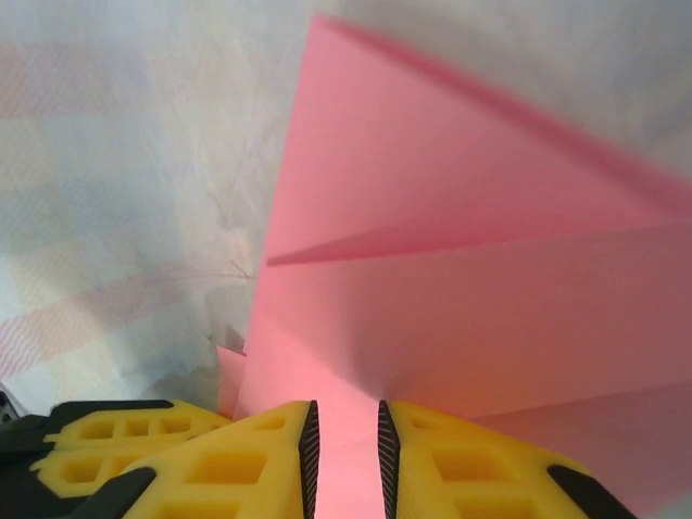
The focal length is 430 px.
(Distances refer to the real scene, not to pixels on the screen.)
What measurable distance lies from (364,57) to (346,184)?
0.079 ft

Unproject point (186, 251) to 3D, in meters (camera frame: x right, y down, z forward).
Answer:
(-0.052, -0.003, 0.138)

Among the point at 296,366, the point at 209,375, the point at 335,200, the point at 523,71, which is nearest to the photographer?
the point at 523,71

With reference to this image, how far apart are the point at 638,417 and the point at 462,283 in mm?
35

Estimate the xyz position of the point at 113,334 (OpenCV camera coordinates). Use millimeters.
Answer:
(-113, 37, 206)

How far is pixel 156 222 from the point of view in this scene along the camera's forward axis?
0.469 ft

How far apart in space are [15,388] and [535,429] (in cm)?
53.2

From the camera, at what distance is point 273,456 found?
0.066m

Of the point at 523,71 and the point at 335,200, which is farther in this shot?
the point at 335,200

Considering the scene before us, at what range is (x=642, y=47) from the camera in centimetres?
5.4

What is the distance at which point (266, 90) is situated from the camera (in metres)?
0.094

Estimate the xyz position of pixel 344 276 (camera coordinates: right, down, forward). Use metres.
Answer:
(0.000, 0.004, 0.094)

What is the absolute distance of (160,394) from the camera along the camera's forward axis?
195mm

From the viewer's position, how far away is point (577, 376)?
0.071 meters

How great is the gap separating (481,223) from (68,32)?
0.145 meters

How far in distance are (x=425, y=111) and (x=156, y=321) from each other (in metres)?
0.141

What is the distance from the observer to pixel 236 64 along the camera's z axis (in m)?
0.097

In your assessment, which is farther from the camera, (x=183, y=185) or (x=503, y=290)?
(x=183, y=185)

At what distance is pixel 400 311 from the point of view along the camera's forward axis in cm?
8.7

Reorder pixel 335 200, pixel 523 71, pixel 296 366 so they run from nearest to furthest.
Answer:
pixel 523 71, pixel 335 200, pixel 296 366

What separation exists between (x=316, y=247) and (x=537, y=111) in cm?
5.3

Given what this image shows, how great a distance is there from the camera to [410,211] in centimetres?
8.0

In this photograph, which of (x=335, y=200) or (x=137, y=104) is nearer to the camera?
(x=335, y=200)
